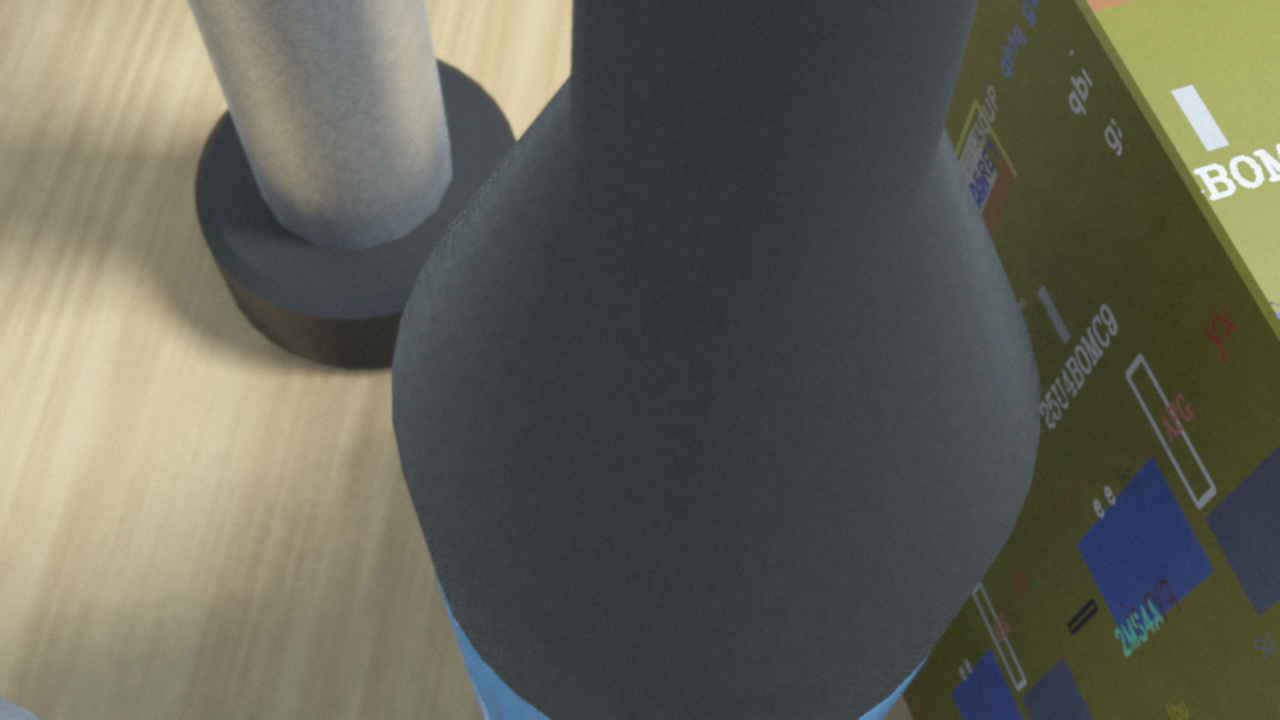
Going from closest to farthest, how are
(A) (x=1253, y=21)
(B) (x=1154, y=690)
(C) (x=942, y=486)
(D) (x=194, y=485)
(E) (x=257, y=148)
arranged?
(C) (x=942, y=486) → (A) (x=1253, y=21) → (B) (x=1154, y=690) → (E) (x=257, y=148) → (D) (x=194, y=485)

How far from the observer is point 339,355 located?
1.216ft

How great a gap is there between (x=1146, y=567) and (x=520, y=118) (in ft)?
0.829

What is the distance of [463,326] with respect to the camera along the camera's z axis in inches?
6.00

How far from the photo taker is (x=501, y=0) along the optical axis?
435 millimetres

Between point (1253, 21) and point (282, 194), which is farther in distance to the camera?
point (282, 194)

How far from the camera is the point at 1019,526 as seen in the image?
0.247m

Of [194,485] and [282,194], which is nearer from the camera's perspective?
[282,194]

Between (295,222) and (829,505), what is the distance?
0.776 ft

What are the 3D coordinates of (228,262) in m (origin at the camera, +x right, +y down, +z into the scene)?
(-0.098, -0.023, 0.358)

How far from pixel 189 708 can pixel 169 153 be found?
0.503 feet

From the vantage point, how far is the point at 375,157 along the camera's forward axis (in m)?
0.327

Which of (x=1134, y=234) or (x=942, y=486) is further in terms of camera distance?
(x=1134, y=234)

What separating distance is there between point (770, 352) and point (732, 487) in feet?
0.054

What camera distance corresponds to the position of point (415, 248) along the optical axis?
0.357m

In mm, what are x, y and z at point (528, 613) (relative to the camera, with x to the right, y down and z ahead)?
(-12, 27, 160)

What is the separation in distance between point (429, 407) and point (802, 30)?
0.255 ft

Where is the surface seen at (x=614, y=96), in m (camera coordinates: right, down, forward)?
(-0.002, -0.020, 0.112)

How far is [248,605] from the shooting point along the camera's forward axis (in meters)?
0.354

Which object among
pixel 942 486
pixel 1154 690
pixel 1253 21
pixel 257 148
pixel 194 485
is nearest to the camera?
pixel 942 486

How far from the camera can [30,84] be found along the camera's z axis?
16.49 inches

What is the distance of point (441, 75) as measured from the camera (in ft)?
1.246

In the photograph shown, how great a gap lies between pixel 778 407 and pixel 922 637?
0.151 feet
